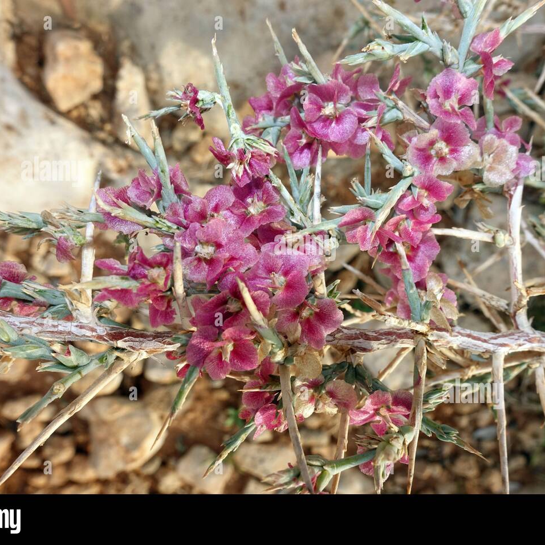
distance from the pink flower at pixel (214, 251) to the rock at pixel (120, 434) is roughly 10.3 centimetres
The camera is separated from the point at (0, 33) by 15.6 centimetres.
Looking at the rock at pixel (120, 434) and the thin dry stalk at pixel (65, 416), what sits nearer the lens is the thin dry stalk.
In camera coordinates, the pale pink flower at pixel (443, 149) has a depth of 8.0 centimetres.
